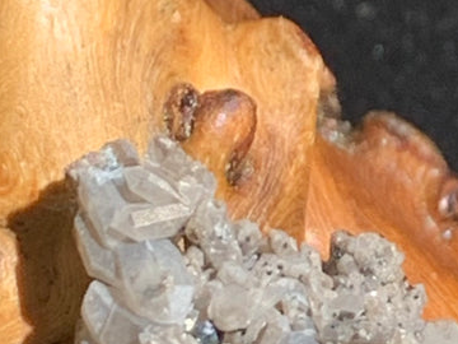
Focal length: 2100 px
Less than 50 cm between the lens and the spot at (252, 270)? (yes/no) Yes.
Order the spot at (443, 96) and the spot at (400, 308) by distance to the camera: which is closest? The spot at (400, 308).
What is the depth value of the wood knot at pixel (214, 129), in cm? 23.0 cm.
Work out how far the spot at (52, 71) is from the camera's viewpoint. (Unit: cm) 22.4 cm.
